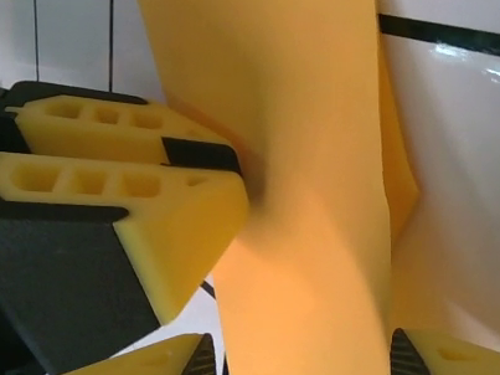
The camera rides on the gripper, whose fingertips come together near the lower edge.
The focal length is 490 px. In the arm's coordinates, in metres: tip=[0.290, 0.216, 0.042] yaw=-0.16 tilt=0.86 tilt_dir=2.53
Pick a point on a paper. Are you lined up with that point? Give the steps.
Paper: pixel (293, 159)
Where the gripper would land if lowered vertically: (396, 312)
Gap right in the picture ≈ -0.033 m
Gap up in the picture ≈ 0.034 m
Picture right, in the arm's axes = (cos(yaw), sin(yaw)) = (cos(-0.16), sin(-0.16)) = (0.987, -0.159)
Picture up, in the arm's axes = (-sin(yaw), cos(yaw)) = (0.159, 0.987)
Move = gap right * picture right + gap up * picture up = -0.033 * (0.987, -0.159) + 0.034 * (0.159, 0.987) = (-0.027, 0.039) m
New position = tip + move = (0.290, 0.216) + (-0.027, 0.039) = (0.263, 0.255) m
Distance to move = sqrt((-0.027)^2 + 0.039^2) = 0.047 m
Lined up (within 0.02 m)? 0.047 >= 0.02, so no
